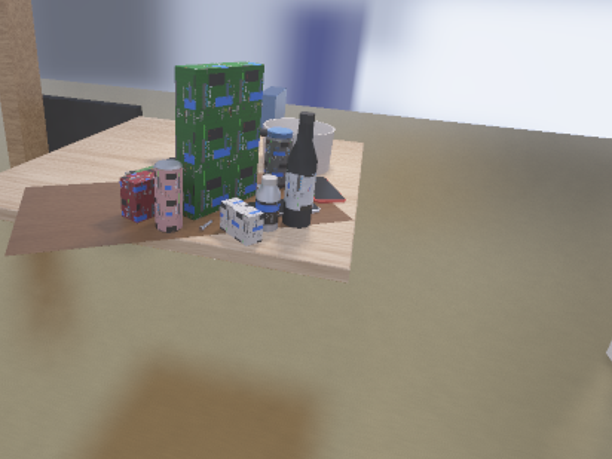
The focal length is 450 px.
Of the spot at (320, 171) and the box at (241, 222), the lower depth value goes to the box at (241, 222).
Seen from the camera, the spot at (268, 156) lies further off than the spot at (226, 159) by about 15.8 cm.
Going straight from the spot at (284, 168) to the bottle at (269, 202) covers 24.8 cm.
The camera sees the spot at (6, 389) at a depth of 120.1 cm.
The camera is separated from the bottle at (269, 202) by 87.5 cm.
Straight-line distance, the box at (241, 222) to the spot at (398, 198): 216.5 cm.
